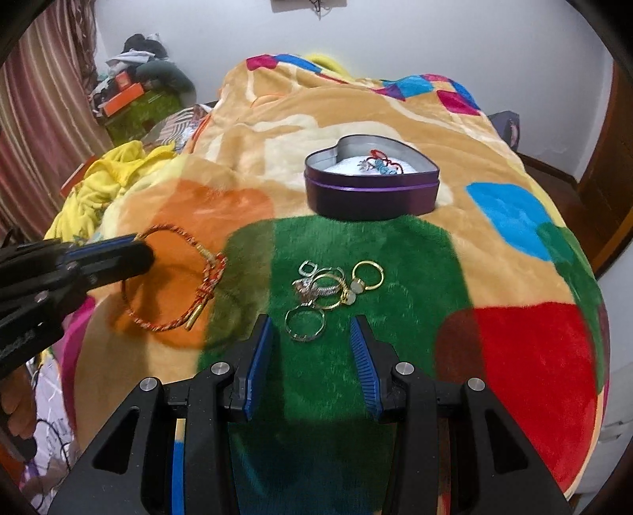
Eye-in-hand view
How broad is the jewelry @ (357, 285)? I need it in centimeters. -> 1.9 cm.
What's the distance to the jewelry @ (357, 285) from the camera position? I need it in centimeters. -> 13.4 cm.
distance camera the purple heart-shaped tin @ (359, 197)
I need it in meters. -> 0.155 m.
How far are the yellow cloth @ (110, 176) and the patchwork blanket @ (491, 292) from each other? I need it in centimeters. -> 74.6 cm.
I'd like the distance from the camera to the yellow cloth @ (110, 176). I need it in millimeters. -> 451 mm.
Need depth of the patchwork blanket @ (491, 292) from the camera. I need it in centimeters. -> 11.3 cm.
